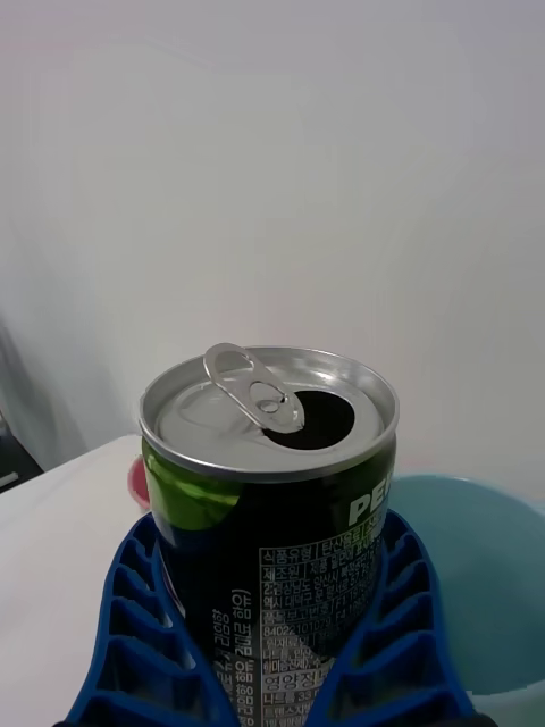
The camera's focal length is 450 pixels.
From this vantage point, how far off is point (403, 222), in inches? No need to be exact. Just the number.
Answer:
14
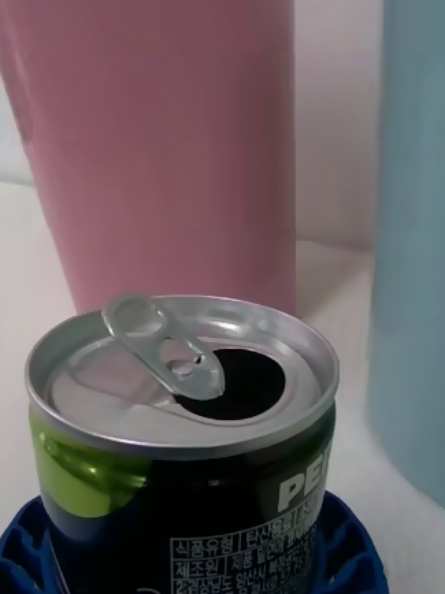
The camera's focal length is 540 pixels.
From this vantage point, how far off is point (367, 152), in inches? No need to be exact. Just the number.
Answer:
16
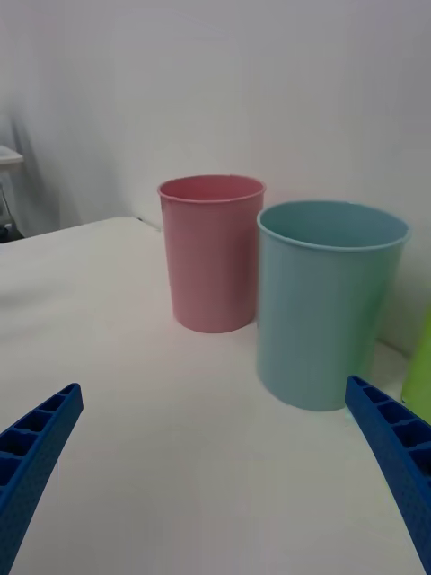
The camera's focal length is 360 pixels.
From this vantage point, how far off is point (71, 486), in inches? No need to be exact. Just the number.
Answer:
14
